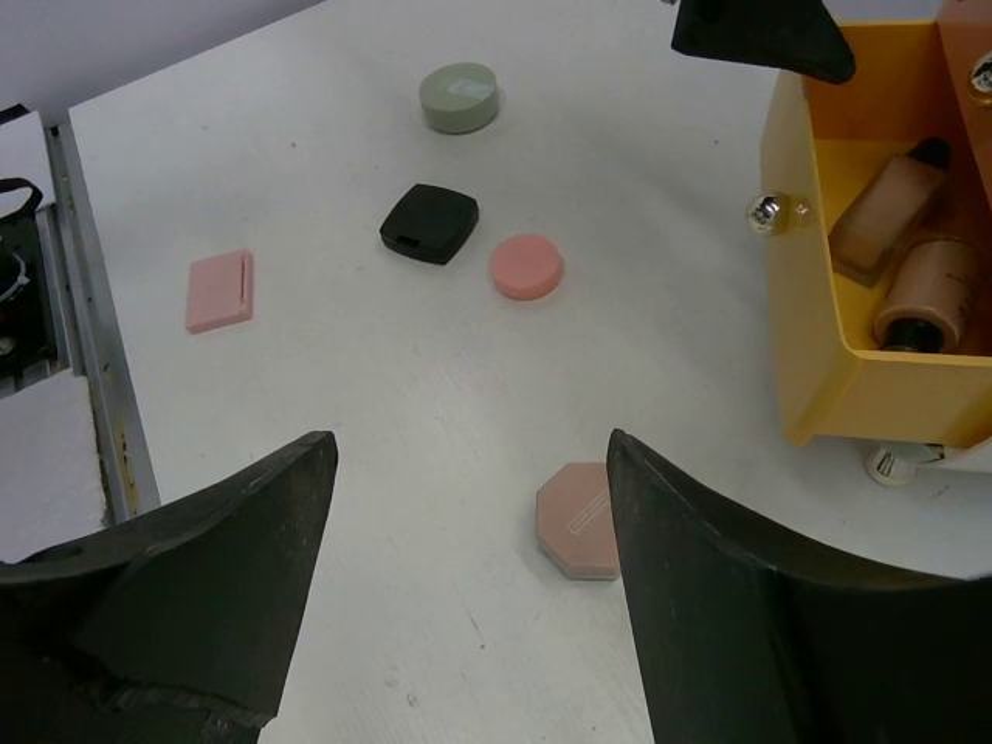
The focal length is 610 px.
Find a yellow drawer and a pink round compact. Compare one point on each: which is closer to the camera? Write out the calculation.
Yellow drawer: pixel (831, 135), depth ≈ 36.6 cm
Pink round compact: pixel (524, 262), depth ≈ 46.9 cm
Compare the depths: 36.6 < 46.9
Closer: yellow drawer
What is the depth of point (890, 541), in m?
0.346
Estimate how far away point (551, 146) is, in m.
0.559
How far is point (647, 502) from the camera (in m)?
0.116
